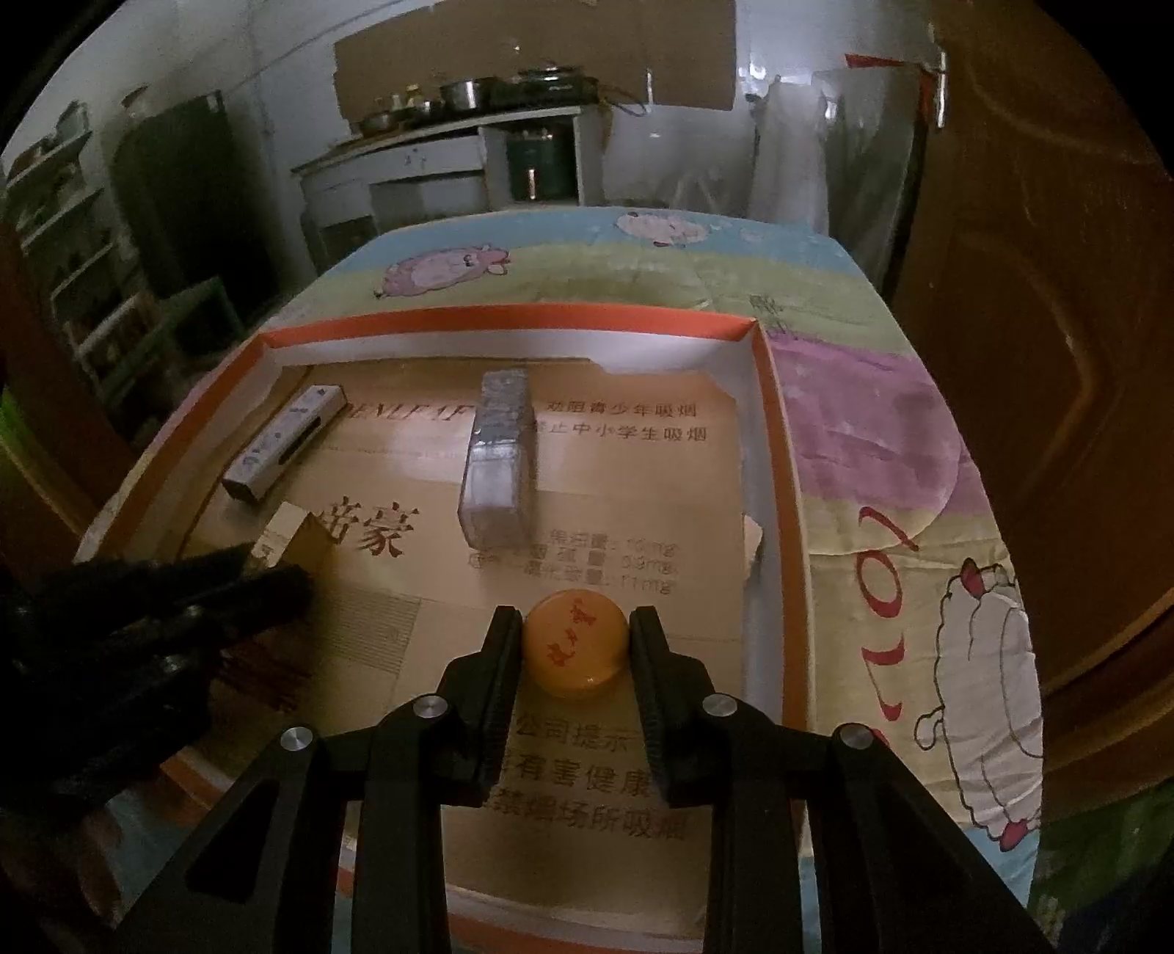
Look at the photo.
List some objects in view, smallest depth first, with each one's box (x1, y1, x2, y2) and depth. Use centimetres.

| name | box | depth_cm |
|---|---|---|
| clear plastic box | [458, 368, 536, 550] | 13.6 |
| small white box | [221, 385, 346, 504] | 16.2 |
| white cabinet | [293, 106, 606, 269] | 129.4 |

